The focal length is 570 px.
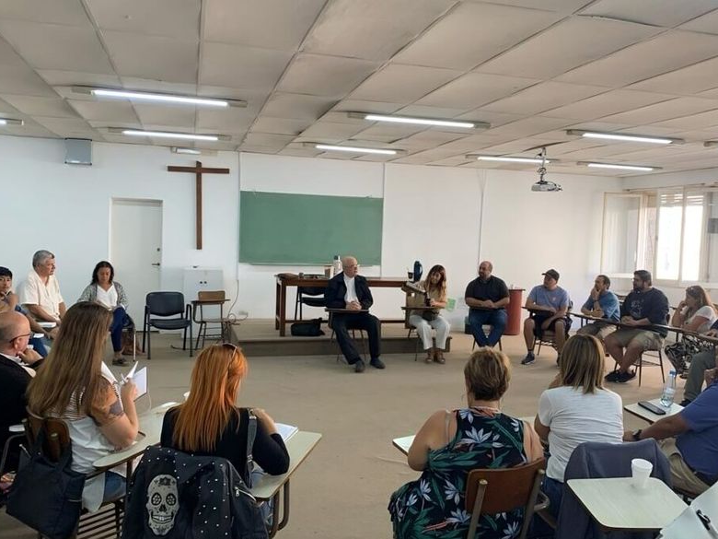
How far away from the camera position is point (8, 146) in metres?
7.50

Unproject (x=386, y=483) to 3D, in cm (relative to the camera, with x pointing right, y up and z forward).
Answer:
(17, -131, 349)

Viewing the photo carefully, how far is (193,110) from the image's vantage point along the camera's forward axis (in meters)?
5.51

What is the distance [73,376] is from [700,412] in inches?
105

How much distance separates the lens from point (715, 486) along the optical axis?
1.57 m

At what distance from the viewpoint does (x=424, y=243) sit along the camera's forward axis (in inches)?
358

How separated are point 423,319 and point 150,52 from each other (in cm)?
440

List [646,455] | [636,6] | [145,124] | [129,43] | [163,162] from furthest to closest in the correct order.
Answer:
[163,162] > [145,124] > [129,43] > [636,6] > [646,455]

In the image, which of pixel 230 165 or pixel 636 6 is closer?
pixel 636 6

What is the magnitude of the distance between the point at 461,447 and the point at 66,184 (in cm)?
742

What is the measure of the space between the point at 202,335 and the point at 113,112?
321 cm

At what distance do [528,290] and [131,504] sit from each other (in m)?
8.62

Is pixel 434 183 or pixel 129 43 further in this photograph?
pixel 434 183

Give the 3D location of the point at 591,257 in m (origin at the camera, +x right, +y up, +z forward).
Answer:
(4.02, 0.21, 9.81)

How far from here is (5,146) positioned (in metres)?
7.49

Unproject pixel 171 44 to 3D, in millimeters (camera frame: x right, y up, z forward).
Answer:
(-1175, 1410, 3601)

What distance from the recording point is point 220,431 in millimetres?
1879

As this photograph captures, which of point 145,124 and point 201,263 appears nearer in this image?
point 145,124

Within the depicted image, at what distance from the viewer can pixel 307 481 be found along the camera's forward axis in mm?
3466

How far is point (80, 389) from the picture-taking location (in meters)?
2.26

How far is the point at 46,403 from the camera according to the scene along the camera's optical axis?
2.24 metres

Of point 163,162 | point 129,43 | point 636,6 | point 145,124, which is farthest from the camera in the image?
point 163,162

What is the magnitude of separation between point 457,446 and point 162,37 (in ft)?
9.71
